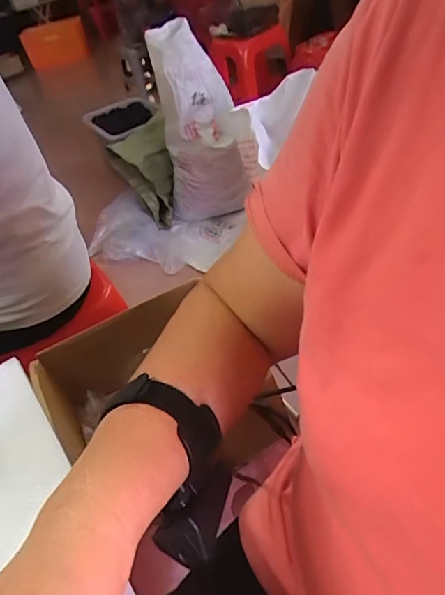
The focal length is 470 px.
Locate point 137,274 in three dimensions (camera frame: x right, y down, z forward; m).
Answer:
(-0.319, -0.087, 1.735)

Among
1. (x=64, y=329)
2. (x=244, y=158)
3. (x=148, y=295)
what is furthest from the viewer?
(x=148, y=295)

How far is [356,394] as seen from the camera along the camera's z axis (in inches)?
9.46

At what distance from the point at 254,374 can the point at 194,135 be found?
5.023ft

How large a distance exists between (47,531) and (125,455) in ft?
0.160

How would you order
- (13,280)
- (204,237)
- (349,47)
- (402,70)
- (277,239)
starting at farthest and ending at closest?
(204,237)
(13,280)
(277,239)
(349,47)
(402,70)

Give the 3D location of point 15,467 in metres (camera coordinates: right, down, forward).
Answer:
(-0.149, 0.123, 0.337)

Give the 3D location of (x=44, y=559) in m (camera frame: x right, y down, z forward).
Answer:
(-0.078, 0.116, 0.207)

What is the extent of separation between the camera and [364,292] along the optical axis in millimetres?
228

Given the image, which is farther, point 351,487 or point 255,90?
point 255,90

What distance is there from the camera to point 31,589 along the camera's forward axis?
0.643ft

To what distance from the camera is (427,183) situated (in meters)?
0.199

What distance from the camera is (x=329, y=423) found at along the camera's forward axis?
258mm

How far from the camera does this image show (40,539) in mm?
220

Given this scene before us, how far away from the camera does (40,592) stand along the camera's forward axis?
194 mm

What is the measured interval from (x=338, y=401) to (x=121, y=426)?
0.399 ft

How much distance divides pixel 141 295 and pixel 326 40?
4.924ft

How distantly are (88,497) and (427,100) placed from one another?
0.774ft

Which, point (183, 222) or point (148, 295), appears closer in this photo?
point (148, 295)

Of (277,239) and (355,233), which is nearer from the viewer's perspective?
(355,233)

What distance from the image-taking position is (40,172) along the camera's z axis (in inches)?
30.79

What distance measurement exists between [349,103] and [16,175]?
622mm

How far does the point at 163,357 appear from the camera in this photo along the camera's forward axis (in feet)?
1.083
